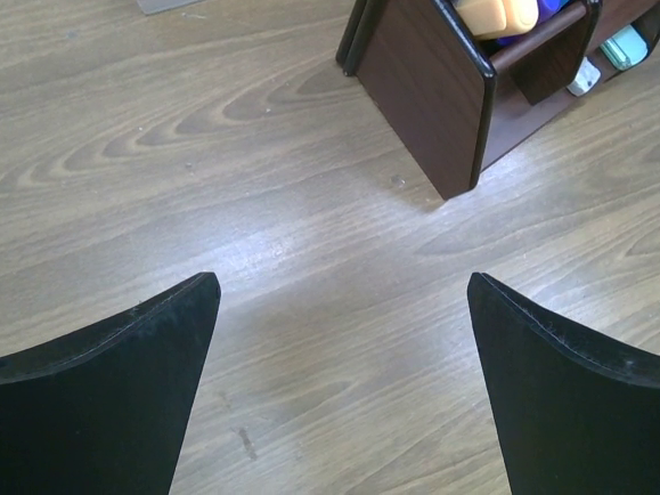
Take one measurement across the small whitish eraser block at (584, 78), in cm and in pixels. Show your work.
True size ≈ 2.2 cm
Edge pixels: (576, 94), (593, 65)
Apparent size = sqrt((593 - 576)^2 + (94 - 65)^2) = 34 px
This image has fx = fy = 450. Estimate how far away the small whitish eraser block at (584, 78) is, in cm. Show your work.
Depth = focal length * true size / apparent size = 450 * 2.2 / 34 = 29.1 cm
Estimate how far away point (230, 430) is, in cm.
30.0
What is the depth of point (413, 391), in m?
0.322
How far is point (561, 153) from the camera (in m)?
0.365
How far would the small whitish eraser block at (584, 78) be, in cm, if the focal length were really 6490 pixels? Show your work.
Depth = focal length * true size / apparent size = 6490 * 2.2 / 34 = 419.9 cm
